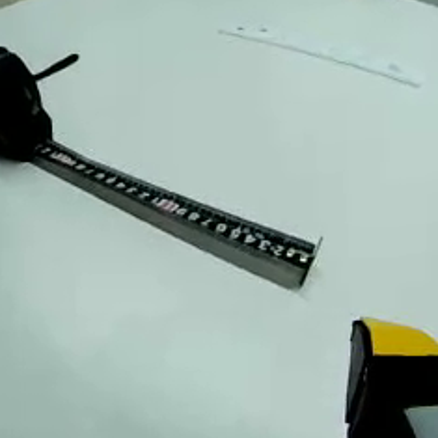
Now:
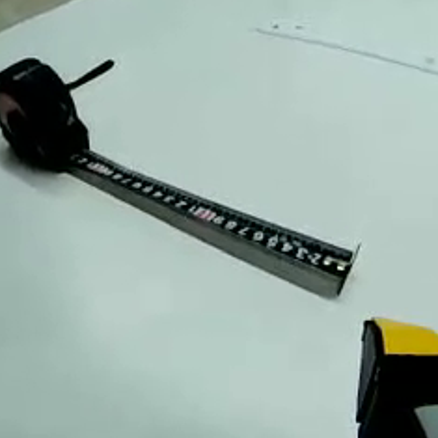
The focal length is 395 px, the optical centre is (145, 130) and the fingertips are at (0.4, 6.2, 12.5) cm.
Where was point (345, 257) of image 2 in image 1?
[307, 249]
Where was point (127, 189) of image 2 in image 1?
[90, 179]
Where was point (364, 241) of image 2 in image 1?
[326, 235]
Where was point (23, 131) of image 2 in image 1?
out of view
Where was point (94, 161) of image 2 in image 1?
[57, 151]
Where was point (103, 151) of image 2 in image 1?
[66, 142]
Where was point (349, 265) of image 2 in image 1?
[311, 257]
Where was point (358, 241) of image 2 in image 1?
[320, 235]
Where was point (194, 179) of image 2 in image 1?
[157, 172]
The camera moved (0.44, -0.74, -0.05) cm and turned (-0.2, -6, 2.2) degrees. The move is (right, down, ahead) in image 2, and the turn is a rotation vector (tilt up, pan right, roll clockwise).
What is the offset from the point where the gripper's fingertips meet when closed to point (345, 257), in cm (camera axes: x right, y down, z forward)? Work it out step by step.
In image 1: (307, 249)
Lens distortion: too large to triangulate
Depth by eye ≈ 20.2 cm
Right of the camera ≈ 11.7 cm
Down from the camera ≈ 7.5 cm
From the fingertips = (right, down, depth) - fingertips = (11.7, 7.5, 20.2) - (0.4, 6.2, 12.5) = (11.3, 1.3, 7.7) cm
Between the fingers? no
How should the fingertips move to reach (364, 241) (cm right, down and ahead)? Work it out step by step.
In image 1: (326, 235)
Lens distortion: too large to triangulate
Depth by eye ≈ 22.4 cm
Right of the camera ≈ 14.4 cm
Down from the camera ≈ 7.3 cm
From the fingertips = (right, down, depth) - fingertips = (14.4, 7.3, 22.4) - (0.4, 6.2, 12.5) = (14.0, 1.1, 9.9) cm
Between the fingers? no
